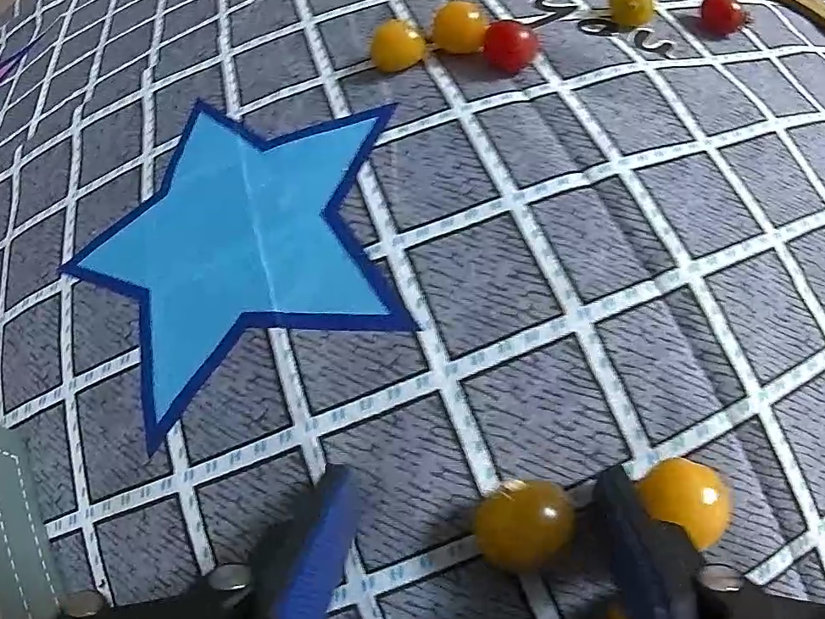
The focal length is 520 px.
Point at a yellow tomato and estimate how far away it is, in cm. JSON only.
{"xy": [523, 523], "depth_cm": 10.6}
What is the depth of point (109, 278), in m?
0.15
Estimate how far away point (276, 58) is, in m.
0.18
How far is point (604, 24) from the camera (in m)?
0.19
